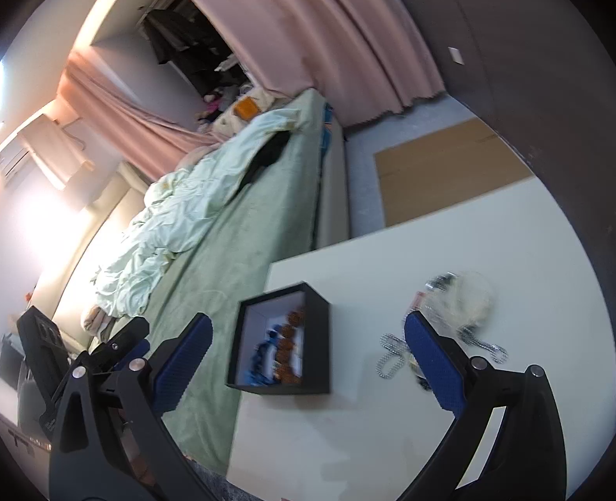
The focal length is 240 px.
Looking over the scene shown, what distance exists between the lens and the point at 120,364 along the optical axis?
0.130 m

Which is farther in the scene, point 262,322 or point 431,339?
point 262,322

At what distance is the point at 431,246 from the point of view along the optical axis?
0.856ft

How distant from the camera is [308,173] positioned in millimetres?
728

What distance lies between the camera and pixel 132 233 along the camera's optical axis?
1.154m

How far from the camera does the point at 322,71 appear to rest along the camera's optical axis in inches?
47.73

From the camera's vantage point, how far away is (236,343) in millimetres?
274

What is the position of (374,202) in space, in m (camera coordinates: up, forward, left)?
(0.220, 1.057, -0.303)

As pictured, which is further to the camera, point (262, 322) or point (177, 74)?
point (177, 74)

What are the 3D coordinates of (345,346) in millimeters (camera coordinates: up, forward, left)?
(-109, 254, -43)

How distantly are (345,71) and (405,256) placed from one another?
56.33 inches

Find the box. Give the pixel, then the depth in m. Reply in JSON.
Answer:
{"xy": [319, 336], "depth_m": 0.248}

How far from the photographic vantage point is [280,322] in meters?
0.322

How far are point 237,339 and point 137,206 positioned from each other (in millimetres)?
2447

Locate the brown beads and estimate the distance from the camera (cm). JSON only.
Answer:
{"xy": [288, 343], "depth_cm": 28.4}

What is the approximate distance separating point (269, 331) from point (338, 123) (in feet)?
5.012

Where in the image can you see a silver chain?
(391, 353)

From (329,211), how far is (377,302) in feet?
1.744

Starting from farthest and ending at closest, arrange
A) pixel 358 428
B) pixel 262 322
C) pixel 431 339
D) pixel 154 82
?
pixel 154 82 → pixel 262 322 → pixel 358 428 → pixel 431 339

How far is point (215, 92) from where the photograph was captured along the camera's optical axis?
6.808ft
